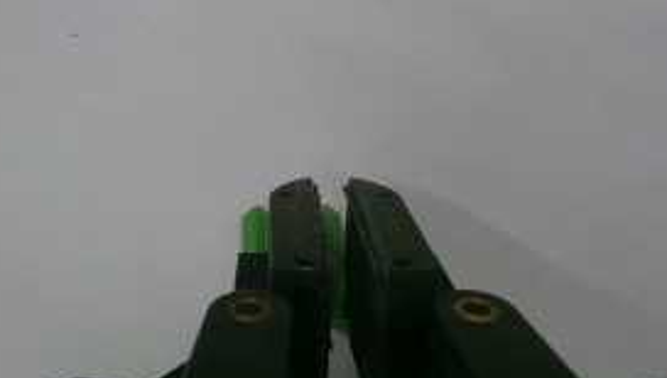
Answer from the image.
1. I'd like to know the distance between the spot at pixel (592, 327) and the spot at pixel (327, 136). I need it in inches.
2.6 in
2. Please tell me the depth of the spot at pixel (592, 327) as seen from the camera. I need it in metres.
0.102 m
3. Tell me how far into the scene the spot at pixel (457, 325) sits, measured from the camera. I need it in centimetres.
6.8 cm
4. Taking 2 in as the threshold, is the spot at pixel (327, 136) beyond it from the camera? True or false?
true
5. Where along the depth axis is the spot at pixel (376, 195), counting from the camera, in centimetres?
9.6 cm
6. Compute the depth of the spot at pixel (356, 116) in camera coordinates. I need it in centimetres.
12.7 cm
